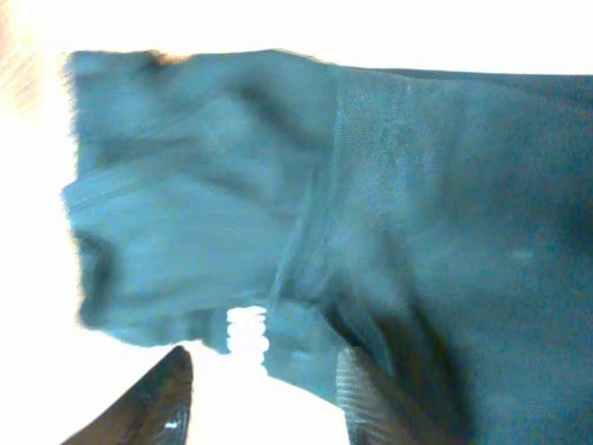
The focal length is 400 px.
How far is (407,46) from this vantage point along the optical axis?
0.557ft

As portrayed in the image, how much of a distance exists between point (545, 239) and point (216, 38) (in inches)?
7.25

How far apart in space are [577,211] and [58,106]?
13.40 inches

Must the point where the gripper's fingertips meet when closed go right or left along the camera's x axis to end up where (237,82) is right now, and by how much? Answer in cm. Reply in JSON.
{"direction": "left", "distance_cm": 2.4}

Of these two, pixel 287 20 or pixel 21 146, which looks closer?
pixel 287 20

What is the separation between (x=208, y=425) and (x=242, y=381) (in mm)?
61

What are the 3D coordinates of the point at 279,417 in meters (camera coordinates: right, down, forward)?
(-0.011, 0.121, 0.248)

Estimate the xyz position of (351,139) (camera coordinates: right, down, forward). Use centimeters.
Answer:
(2.5, -3.8, 18.7)

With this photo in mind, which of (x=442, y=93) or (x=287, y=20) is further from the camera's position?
(x=287, y=20)

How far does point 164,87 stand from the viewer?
0.779 feet

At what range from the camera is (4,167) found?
369mm

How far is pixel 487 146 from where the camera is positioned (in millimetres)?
163

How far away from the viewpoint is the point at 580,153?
0.15m

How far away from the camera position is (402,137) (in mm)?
175

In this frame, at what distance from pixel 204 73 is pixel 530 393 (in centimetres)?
21.9

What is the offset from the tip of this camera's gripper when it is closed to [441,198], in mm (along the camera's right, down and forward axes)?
(68, -45, 78)

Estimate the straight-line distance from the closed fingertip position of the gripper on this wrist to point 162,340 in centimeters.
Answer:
19.0

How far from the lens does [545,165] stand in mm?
154

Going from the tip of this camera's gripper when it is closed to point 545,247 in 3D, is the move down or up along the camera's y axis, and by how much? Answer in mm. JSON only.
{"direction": "up", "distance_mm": 25}

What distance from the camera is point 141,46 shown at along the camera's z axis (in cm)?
24.6

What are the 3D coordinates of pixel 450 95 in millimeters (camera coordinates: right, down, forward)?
(61, -51, 164)

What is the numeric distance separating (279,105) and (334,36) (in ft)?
0.13

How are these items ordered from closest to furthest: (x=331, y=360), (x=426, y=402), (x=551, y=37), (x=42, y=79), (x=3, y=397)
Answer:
(x=551, y=37), (x=426, y=402), (x=331, y=360), (x=42, y=79), (x=3, y=397)

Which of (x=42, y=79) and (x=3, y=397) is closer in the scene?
(x=42, y=79)

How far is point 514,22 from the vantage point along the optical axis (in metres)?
0.15

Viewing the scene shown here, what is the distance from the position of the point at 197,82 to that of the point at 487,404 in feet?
0.70

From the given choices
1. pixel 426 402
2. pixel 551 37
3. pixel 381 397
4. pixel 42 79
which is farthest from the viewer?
pixel 42 79
